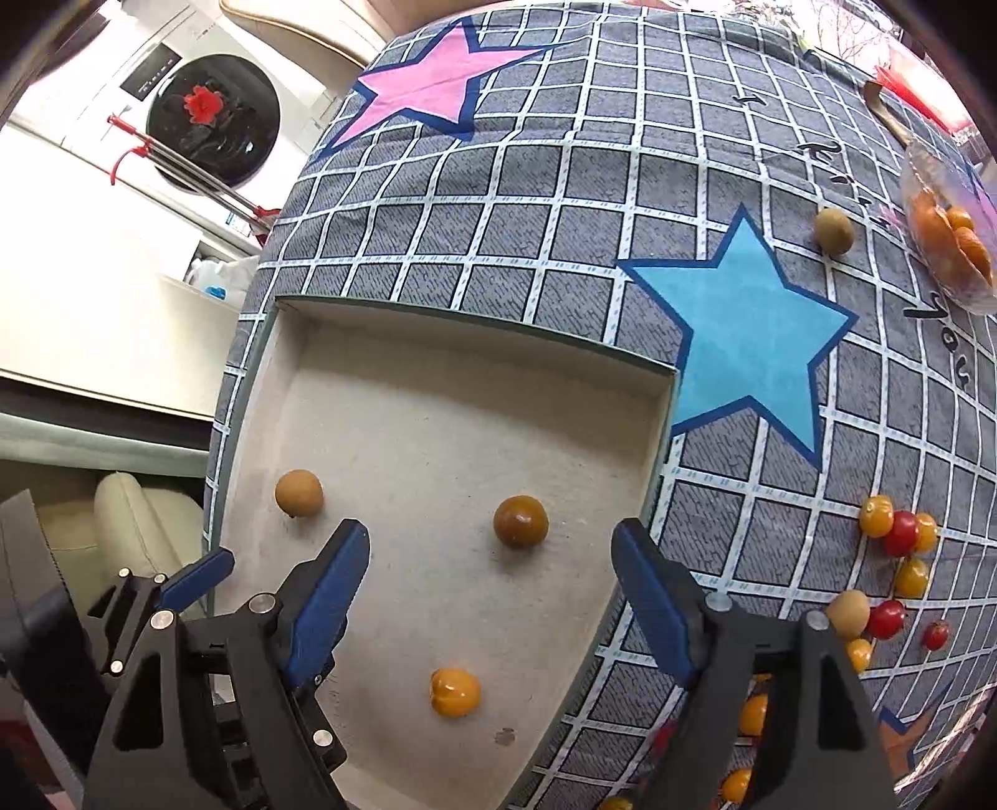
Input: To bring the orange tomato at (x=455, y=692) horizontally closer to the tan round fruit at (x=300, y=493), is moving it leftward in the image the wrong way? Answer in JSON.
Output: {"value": "no"}
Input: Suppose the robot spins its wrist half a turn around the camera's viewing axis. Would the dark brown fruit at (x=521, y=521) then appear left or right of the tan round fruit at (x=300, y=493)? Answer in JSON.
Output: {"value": "left"}
